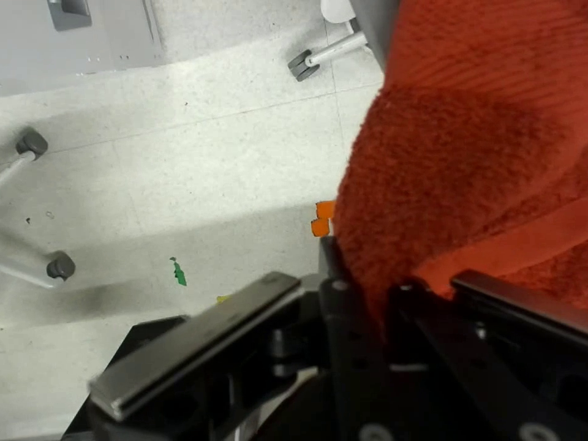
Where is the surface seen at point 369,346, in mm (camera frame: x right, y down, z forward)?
(16, 27, 95)

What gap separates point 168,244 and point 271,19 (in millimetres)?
668

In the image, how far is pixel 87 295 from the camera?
4.499ft

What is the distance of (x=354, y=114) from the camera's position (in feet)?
3.718

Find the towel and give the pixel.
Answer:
(450, 160)

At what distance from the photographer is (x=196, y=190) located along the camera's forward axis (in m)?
1.225

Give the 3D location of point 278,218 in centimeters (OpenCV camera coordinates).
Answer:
(-4.4, -0.4, 123.9)

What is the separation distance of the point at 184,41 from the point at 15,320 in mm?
1048

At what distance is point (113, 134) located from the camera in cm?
118.3

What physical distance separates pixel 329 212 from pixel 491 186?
1079 mm

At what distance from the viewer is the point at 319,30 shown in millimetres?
1072

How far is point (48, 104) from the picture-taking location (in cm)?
116.7

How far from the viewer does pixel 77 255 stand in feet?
4.346

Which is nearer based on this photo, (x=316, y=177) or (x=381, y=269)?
(x=381, y=269)

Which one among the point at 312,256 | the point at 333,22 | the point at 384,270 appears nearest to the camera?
the point at 384,270

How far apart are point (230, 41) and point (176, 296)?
0.744 m

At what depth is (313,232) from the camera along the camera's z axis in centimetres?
123.5

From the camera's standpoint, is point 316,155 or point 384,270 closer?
point 384,270
